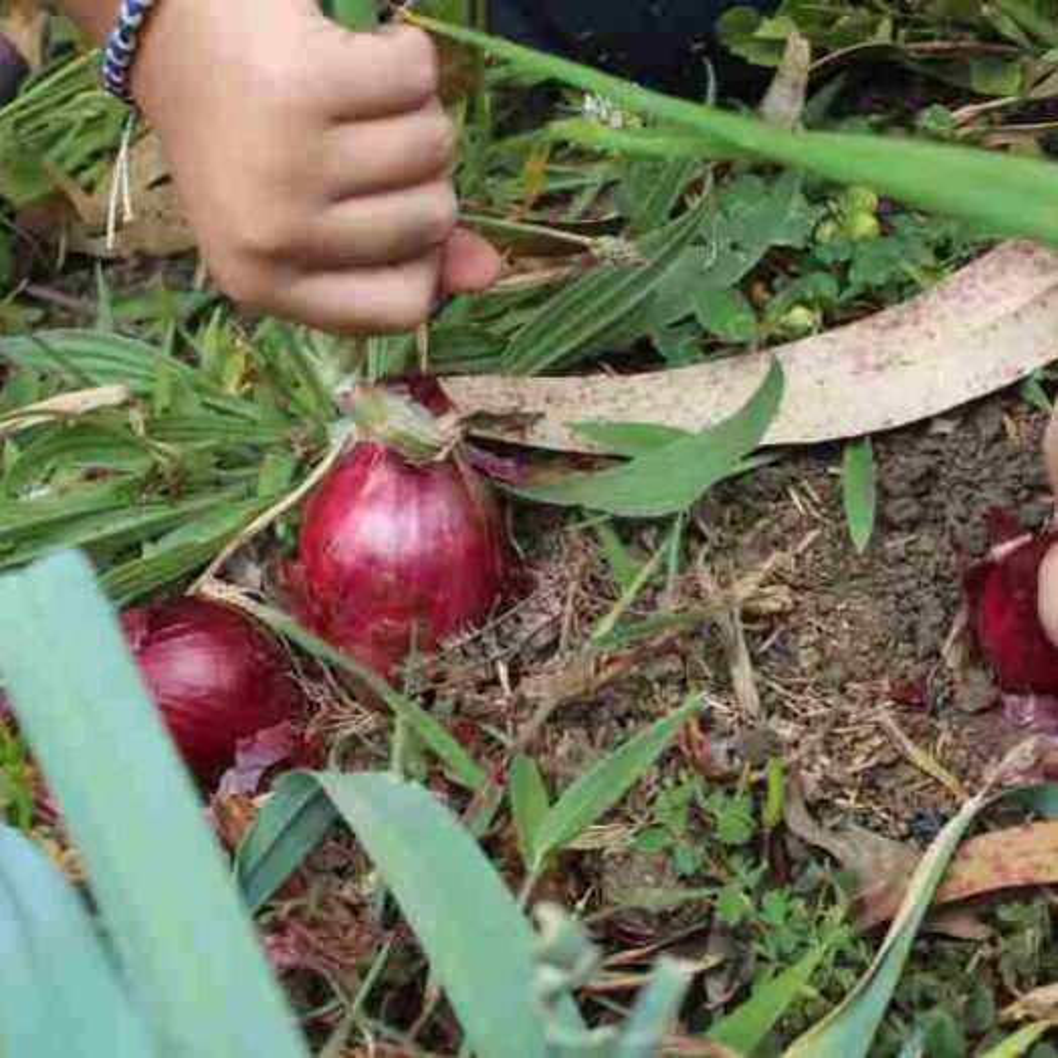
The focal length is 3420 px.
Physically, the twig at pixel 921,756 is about 3.0 cm in length.
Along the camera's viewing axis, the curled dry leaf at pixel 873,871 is 83.1 cm out.
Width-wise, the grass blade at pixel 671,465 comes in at 1.7 cm.
